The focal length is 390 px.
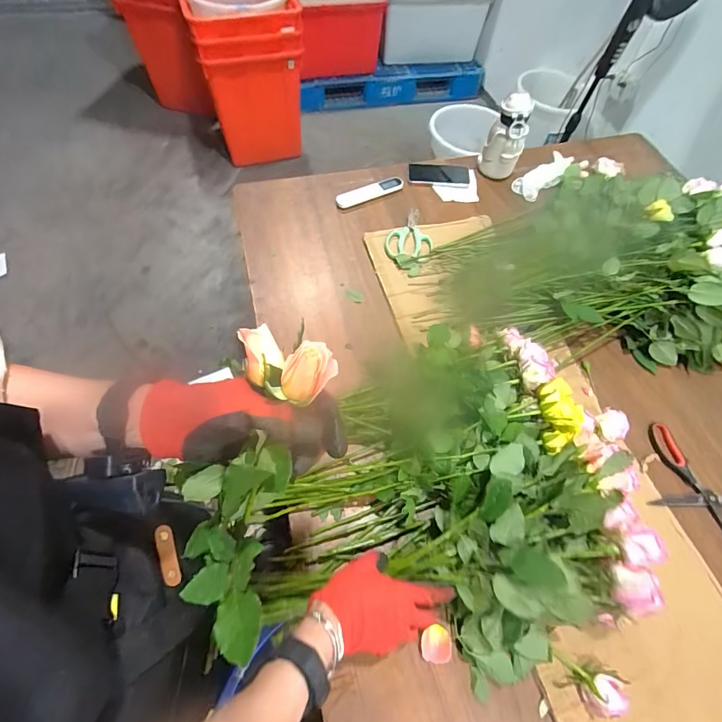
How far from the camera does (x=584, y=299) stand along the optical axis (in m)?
0.775

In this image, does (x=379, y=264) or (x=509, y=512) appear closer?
(x=509, y=512)

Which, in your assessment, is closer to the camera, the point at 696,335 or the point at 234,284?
the point at 696,335

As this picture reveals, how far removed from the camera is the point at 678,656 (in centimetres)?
54.4

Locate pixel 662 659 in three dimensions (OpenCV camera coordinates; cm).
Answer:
(42.2, 41.7, 53.9)

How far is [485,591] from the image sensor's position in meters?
0.473

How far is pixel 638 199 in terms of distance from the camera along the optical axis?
90.4 cm

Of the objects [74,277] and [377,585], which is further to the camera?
[74,277]

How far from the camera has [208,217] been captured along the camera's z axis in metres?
1.934

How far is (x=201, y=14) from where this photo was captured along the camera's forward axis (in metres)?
1.683

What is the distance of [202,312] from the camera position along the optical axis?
169.8 cm

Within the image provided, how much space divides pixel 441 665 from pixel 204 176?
2.348 meters

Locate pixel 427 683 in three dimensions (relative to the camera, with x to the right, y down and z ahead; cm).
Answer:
(8.6, 41.5, 49.5)

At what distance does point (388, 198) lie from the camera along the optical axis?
0.939 meters

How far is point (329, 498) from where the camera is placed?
57.0cm

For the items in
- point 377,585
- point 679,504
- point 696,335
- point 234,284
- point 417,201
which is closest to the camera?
point 377,585

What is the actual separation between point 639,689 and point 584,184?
1.079 m

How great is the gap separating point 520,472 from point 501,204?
30.50 inches

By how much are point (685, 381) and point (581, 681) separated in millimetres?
609

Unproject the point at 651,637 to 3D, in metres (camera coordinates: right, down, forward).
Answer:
(0.414, 0.393, 0.548)

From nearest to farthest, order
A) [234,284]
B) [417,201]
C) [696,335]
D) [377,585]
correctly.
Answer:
[377,585], [696,335], [417,201], [234,284]

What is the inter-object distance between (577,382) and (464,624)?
0.482 meters

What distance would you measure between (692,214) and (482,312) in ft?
1.819
